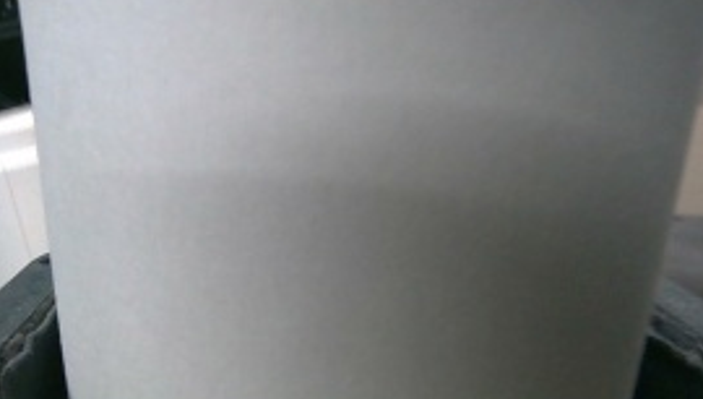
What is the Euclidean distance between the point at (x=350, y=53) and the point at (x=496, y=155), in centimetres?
1.5 centimetres
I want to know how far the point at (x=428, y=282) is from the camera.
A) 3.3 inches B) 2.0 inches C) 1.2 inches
B) 2.0 inches
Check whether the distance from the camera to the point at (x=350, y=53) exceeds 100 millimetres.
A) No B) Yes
A) No
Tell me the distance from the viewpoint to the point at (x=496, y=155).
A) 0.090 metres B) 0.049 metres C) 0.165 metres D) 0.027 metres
B) 0.049 metres
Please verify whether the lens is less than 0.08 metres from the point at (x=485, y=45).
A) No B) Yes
B) Yes
